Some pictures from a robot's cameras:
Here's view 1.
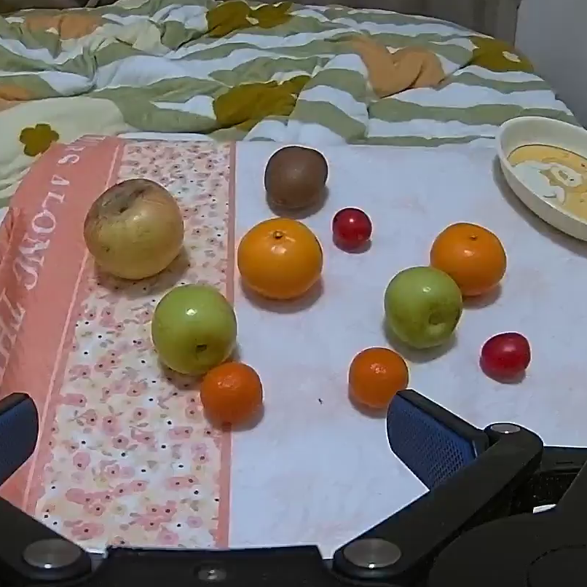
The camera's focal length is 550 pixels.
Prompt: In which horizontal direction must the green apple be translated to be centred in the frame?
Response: Right

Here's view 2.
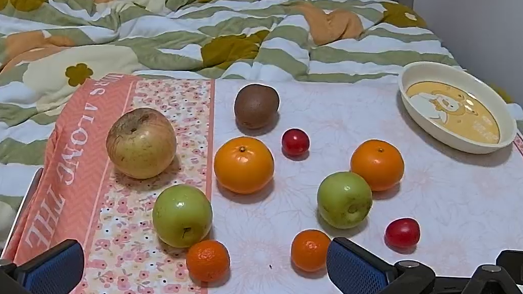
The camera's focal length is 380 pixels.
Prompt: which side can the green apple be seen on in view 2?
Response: Left

